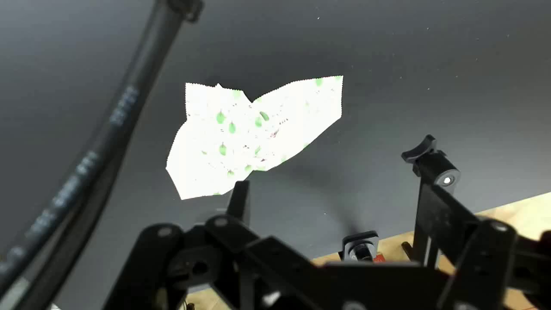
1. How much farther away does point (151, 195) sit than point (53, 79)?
12.5 centimetres
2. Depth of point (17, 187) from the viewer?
45.9 centimetres
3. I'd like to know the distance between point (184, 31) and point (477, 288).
38.8 centimetres
